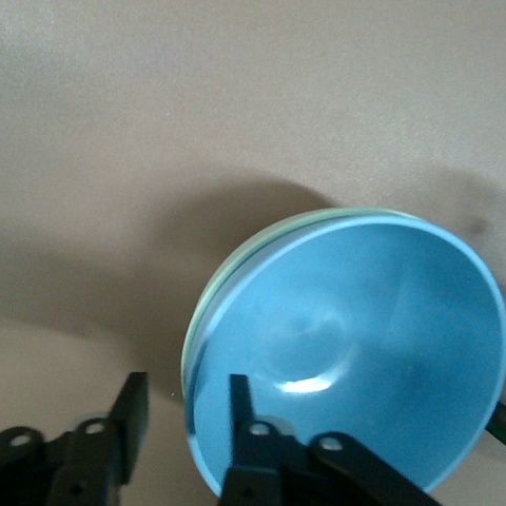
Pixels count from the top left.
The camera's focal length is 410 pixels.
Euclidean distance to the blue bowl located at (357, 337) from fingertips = 9.0 cm
